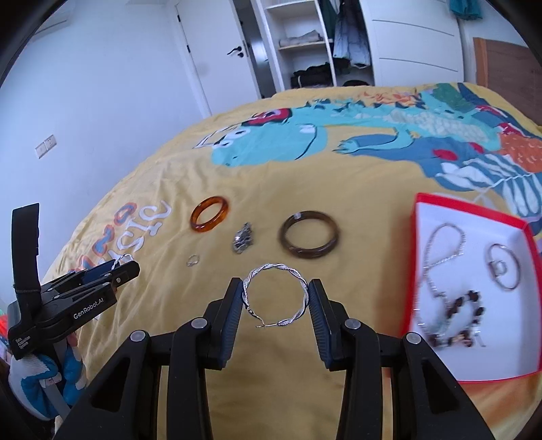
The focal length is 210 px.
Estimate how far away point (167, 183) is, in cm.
46.8
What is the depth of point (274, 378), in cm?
15.0
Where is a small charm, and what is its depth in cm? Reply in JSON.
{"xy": [243, 237], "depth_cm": 27.9}
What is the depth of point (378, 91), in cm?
75.1
